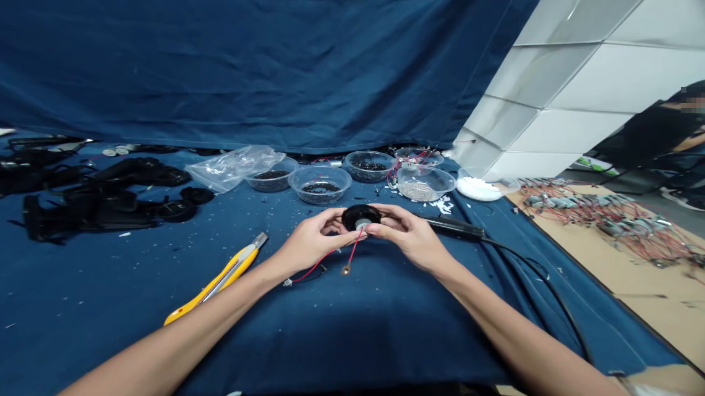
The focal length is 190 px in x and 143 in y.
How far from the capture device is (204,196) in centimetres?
42.0

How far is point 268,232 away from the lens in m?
0.365

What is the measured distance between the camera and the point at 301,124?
0.514 meters

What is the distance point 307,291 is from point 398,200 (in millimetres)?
311

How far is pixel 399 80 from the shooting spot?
17.25 inches

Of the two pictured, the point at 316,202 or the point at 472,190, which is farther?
the point at 472,190

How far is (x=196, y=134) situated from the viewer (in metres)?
0.542

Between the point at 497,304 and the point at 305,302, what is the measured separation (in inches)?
9.17

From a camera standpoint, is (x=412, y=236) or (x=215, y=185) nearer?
(x=412, y=236)

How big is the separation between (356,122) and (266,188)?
0.327 m

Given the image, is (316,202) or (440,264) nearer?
(440,264)

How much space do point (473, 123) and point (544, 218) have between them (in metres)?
0.386

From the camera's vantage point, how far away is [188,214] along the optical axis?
1.258 feet

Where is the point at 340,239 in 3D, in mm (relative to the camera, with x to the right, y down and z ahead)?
(-16, 69, 249)

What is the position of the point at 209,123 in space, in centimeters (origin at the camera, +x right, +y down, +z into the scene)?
(-38.7, -26.9, 50.2)

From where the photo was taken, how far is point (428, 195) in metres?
0.489

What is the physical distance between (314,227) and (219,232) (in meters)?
0.224

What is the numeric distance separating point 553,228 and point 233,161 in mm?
784

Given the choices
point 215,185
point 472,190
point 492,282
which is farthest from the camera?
point 472,190

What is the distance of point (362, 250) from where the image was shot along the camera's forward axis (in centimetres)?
35.9

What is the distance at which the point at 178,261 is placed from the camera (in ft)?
1.014

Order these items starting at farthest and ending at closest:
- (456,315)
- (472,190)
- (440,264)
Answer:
1. (472,190)
2. (456,315)
3. (440,264)

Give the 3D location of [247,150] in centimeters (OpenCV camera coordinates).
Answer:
(-28.1, -16.9, 50.4)
